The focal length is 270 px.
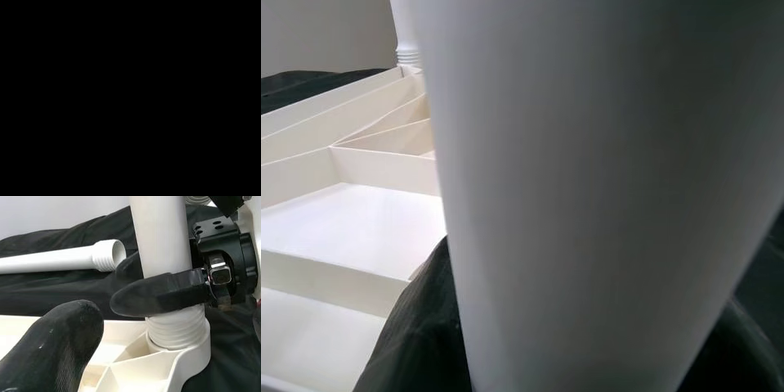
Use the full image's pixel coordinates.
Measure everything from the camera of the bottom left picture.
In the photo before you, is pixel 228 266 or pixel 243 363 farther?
pixel 243 363

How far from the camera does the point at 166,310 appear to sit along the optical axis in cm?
19.2

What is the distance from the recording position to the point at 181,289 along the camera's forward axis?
7.15 inches

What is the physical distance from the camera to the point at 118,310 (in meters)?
0.21

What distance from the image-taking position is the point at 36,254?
19.73 inches

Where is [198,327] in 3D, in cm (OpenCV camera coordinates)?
(5.6, 2.8, 21.9)

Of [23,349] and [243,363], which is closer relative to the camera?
[23,349]

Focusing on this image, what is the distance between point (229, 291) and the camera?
18.7 cm

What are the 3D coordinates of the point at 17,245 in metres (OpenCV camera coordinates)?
(-0.269, -0.116, 0.668)

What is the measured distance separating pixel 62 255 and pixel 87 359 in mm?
396

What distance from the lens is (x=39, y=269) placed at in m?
0.50

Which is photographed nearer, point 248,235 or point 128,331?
point 248,235

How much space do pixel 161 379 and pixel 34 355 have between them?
17.8 cm

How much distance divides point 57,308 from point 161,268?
113 mm

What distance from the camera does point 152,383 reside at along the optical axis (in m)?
0.23

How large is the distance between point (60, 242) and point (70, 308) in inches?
21.83

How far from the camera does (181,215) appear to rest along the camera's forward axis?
180 millimetres
